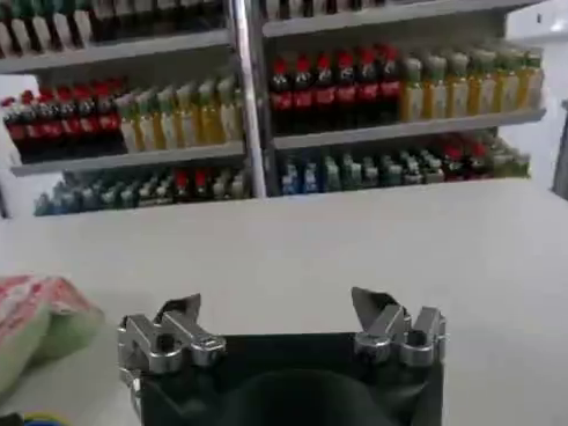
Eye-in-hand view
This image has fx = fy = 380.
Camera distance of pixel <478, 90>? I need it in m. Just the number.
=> 1.27
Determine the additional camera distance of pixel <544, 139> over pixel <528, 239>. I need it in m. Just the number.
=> 1.32
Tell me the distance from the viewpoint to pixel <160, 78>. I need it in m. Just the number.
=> 1.55
